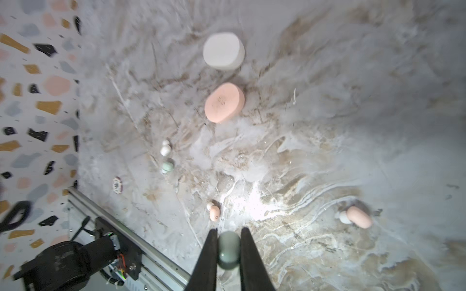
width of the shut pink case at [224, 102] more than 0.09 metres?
no
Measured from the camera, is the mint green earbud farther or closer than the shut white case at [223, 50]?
closer
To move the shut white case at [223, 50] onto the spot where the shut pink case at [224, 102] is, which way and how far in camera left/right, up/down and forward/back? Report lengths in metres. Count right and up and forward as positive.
(0.002, -0.066, 0.000)
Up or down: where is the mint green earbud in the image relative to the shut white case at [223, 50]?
down
